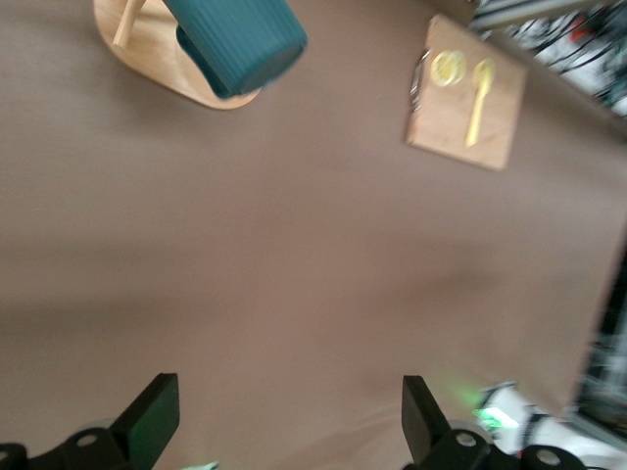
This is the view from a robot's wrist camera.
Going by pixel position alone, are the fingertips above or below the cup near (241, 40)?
below
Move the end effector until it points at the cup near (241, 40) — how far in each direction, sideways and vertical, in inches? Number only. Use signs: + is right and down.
[-2, -8]
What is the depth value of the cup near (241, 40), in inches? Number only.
10
